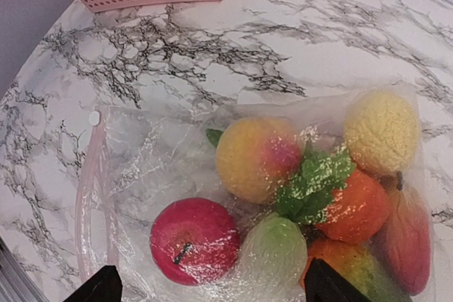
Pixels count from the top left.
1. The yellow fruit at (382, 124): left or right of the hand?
right
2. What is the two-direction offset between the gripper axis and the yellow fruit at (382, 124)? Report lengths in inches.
right: 5.1 inches, up: 1.2 inches
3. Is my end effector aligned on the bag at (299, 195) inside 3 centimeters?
nope
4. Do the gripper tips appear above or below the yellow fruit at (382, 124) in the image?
below
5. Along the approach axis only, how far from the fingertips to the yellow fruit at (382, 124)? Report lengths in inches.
3.7 inches
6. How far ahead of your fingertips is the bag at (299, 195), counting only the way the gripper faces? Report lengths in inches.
2.9 inches
